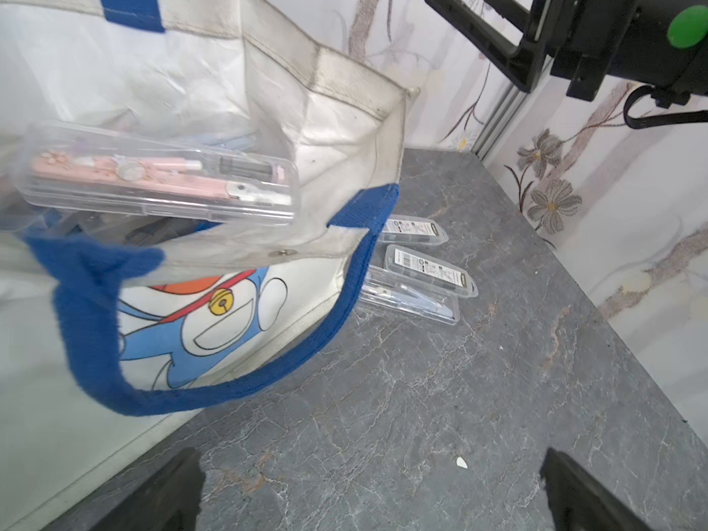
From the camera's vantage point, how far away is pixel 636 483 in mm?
383

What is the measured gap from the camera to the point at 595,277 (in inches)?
24.75

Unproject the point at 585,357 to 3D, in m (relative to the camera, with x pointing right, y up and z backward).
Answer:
(0.345, -0.128, -0.482)

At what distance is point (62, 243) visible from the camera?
94mm

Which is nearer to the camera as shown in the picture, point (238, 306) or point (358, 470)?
point (238, 306)

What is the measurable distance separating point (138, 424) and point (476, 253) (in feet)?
1.52

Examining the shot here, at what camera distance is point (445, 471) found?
1.026ft

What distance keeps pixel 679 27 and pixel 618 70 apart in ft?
0.09

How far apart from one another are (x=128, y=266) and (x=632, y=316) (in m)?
0.76

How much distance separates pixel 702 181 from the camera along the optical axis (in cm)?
48.8

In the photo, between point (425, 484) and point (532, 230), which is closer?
point (425, 484)

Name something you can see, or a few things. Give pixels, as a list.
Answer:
- clear hard plastic case (157, 182)

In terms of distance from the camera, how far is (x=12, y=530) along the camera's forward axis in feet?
0.66

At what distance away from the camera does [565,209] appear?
659 mm

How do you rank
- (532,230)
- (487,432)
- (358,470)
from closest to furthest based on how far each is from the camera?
(358,470) < (487,432) < (532,230)

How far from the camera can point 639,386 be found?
492 millimetres

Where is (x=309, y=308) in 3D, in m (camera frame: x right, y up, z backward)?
(-0.045, -0.043, -0.356)

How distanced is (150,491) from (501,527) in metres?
0.34
